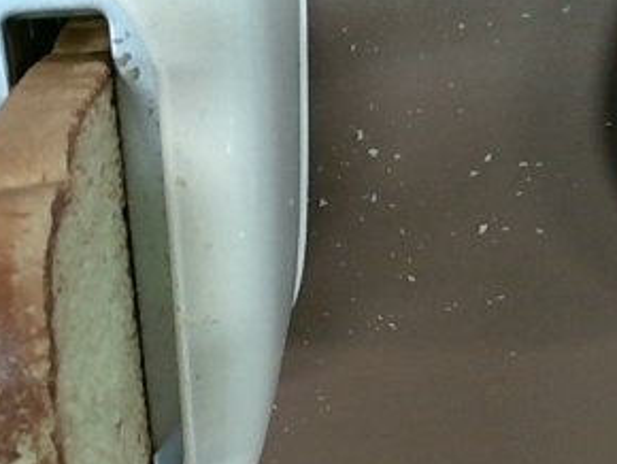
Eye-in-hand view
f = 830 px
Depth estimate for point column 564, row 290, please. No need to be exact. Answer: Looks like 37 cm.
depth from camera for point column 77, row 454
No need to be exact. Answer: 14 cm from the camera.
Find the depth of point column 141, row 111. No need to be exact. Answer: About 19 cm.
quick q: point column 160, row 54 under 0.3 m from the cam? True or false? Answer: true
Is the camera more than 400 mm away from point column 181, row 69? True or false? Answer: false
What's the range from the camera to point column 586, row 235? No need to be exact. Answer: Its depth is about 36 cm.
